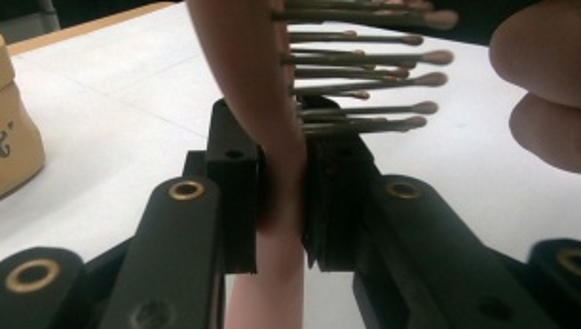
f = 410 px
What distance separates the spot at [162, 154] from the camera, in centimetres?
roughly 25.7 centimetres

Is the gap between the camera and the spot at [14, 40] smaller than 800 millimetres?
no

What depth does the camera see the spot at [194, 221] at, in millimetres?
roughly 69 millimetres

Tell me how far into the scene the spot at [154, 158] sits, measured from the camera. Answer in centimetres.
roughly 25.2 centimetres

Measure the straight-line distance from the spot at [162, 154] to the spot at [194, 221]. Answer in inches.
roughly 7.8 inches

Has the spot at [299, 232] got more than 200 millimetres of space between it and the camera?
no

